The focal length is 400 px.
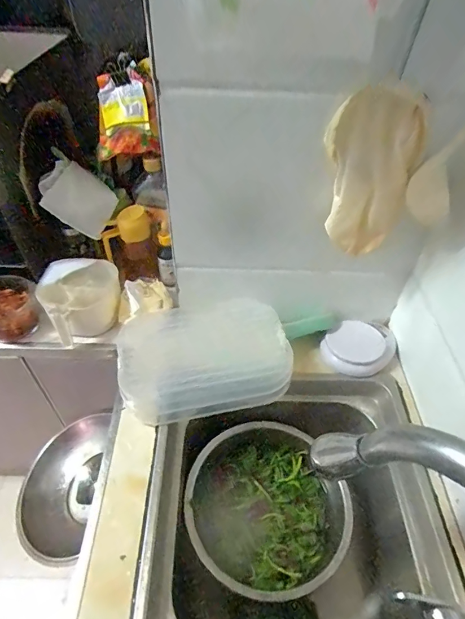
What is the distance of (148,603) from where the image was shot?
51.0cm

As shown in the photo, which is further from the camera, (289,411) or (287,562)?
(289,411)

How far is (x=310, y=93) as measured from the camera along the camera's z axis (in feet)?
1.725

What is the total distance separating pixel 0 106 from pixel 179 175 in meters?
0.397

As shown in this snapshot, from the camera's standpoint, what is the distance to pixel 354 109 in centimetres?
51.3

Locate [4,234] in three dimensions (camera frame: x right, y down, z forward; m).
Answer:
(-0.519, -0.170, 0.903)

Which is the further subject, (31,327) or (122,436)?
(31,327)

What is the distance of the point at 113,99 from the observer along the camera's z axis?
0.694 m

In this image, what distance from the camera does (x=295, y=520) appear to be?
693 mm

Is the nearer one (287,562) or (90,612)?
(90,612)

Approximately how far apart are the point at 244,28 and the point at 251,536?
0.724 meters

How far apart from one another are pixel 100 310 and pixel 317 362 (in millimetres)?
428

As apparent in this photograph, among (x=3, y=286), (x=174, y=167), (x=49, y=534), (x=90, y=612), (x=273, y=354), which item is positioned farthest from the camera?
(x=49, y=534)

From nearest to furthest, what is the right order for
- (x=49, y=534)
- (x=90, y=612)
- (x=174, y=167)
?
(x=90, y=612) → (x=174, y=167) → (x=49, y=534)

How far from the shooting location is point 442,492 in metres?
0.591

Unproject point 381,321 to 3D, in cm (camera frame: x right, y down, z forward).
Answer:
(31.2, 2.4, 83.1)

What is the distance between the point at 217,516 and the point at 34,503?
507mm

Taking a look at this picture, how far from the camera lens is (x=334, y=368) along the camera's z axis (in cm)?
74.7

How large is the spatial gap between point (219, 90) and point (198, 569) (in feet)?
2.218

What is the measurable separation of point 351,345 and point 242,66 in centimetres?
50.8

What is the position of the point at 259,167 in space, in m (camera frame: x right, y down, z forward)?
(0.043, -0.229, 0.638)

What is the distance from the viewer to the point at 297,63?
475 millimetres

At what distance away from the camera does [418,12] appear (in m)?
0.447
